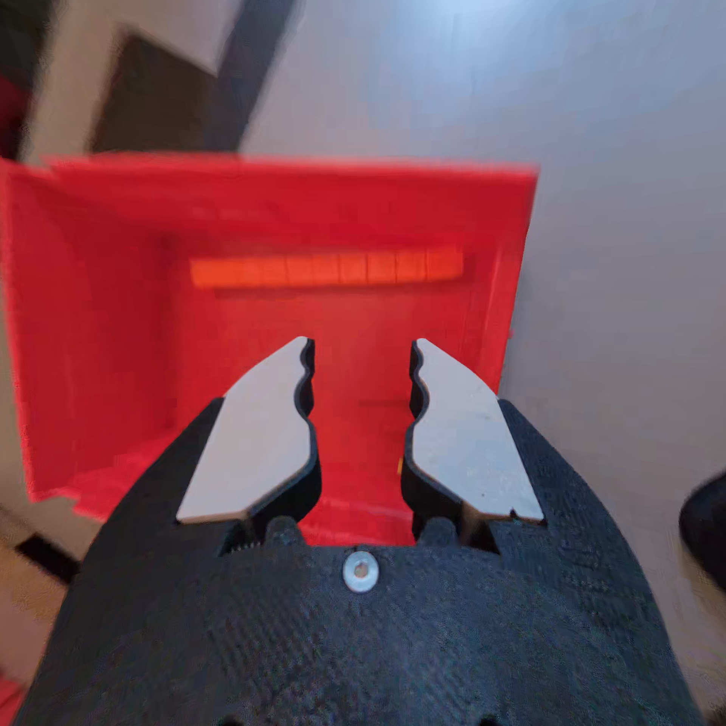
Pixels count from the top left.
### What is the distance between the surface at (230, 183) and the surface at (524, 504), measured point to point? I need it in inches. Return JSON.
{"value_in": 7.3}

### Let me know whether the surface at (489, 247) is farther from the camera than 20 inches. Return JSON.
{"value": false}

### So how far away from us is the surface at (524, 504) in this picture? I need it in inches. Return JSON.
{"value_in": 2.5}

